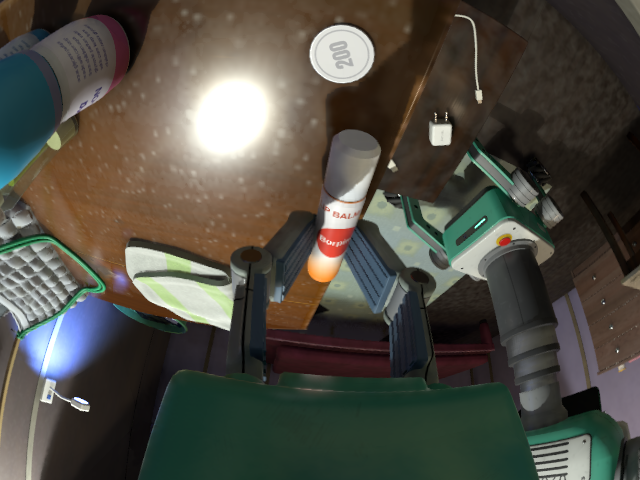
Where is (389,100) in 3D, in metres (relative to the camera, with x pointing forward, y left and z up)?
(0.105, -0.031, 0.062)

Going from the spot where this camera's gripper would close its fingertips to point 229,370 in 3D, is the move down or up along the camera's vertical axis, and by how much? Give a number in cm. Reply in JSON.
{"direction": "down", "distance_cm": 3.1}

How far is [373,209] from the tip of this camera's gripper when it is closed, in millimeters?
985

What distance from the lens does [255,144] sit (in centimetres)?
12.8

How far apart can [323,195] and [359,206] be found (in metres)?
0.01

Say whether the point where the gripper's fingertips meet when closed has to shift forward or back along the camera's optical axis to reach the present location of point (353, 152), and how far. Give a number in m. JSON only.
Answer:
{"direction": "back", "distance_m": 0.044}

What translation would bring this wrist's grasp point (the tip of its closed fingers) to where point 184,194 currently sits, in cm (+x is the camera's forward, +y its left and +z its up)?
(3.1, 9.5, 3.3)

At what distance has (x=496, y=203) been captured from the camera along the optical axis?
1.818ft

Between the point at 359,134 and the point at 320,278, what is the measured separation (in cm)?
8.2

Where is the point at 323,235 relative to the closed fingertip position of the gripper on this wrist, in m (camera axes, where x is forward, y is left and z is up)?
(-0.009, 0.004, 0.005)

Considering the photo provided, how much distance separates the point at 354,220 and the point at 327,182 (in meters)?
0.02

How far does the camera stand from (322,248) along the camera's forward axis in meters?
0.12

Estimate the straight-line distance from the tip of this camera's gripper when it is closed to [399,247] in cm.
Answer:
120.8

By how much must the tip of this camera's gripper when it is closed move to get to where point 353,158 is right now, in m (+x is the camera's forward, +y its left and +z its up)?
(-0.043, -0.006, 0.029)

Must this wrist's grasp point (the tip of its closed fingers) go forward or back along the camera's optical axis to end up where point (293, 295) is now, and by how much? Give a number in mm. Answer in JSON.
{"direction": "forward", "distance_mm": 135}

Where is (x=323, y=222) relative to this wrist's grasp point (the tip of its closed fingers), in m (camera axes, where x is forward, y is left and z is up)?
(-0.015, 0.004, 0.010)

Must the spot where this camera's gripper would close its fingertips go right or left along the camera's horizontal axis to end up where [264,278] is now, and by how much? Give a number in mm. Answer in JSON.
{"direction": "left", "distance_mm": 23}

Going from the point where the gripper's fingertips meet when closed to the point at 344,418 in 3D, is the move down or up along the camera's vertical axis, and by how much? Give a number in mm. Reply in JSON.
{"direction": "down", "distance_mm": 26}

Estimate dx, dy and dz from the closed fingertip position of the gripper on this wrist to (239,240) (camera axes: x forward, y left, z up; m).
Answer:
(0.067, 0.066, 0.002)

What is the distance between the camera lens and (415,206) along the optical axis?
32.01 inches
